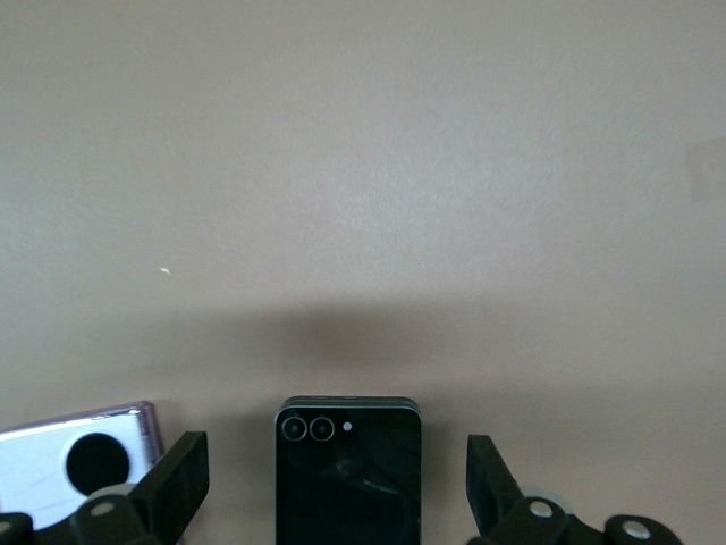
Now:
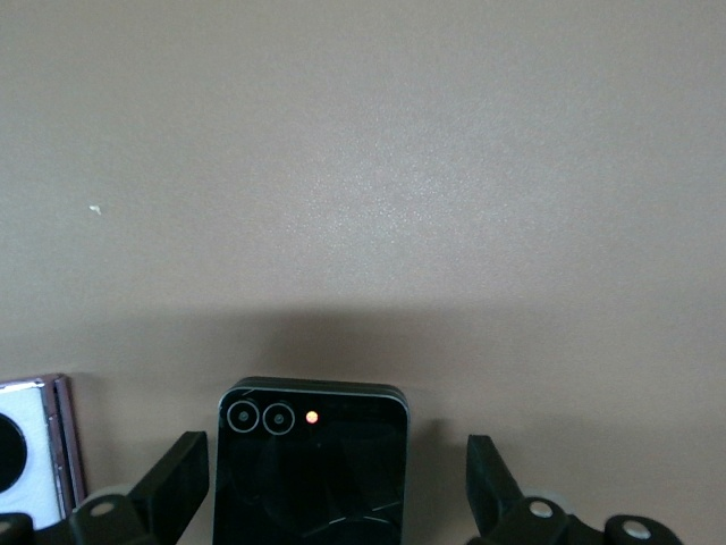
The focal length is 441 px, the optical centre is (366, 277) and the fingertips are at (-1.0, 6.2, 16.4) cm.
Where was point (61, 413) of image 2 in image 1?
[151, 432]
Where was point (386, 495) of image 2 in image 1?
[407, 484]
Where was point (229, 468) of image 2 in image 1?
[285, 469]
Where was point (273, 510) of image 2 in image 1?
[321, 500]
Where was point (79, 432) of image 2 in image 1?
[163, 446]
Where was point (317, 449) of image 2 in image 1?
[352, 450]
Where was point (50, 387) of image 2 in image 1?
[141, 414]
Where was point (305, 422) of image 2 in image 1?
[342, 430]
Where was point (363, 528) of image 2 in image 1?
[390, 515]
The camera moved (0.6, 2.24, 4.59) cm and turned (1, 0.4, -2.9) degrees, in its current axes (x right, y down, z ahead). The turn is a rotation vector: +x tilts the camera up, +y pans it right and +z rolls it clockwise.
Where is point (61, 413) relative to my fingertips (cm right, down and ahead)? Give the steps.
Match in image 1: (151, 432)
Lens distortion: small
Corrected for the turn = (151, 432) rotated by (-1, -0.4, 2.9) degrees = (138, 430)
Parallax in x = 138 - 61 = 77 px
Pixels from centre = 138 - 366 = -228 px
Depth = (focal length * move right - pixels from centre * move ahead) / parallax = (441 * 0.6 - (-228) * 4.59) / 77 = (264.6 - (-1046.52)) / 77 = 1311.12 / 77 = 17.0 cm
Right of the camera ≈ -11.9 cm
Down from the camera ≈ 5.4 cm
Offset = (right, down, depth) - fingertips = (-11.9, 5.4, 17.0) - (-1.0, 6.2, 16.4) = (-10.9, -0.8, 0.6) cm
Between the fingers? no
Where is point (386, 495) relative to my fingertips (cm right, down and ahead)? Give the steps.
Match in image 1: (407, 484)
Lens distortion: small
Corrected for the turn = (407, 484) rotated by (-1, -0.4, 2.9) degrees = (393, 495)
Parallax in x = 393 - 386 = 7 px, too small to triangulate
Depth by eye ≈ 16.3 cm
Right of the camera = (x - centre x) * depth / focal length = (386 - 366) * 16.3 / 441 = 0.7 cm
Down from the camera = (y - centre y) * depth / focal length = (495 - 277) * 16.3 / 441 = 8.1 cm
Offset = (right, down, depth) - fingertips = (0.7, 8.1, 16.3) - (-1.0, 6.2, 16.4) = (1.7, 1.9, -0.1) cm
Between the fingers? no
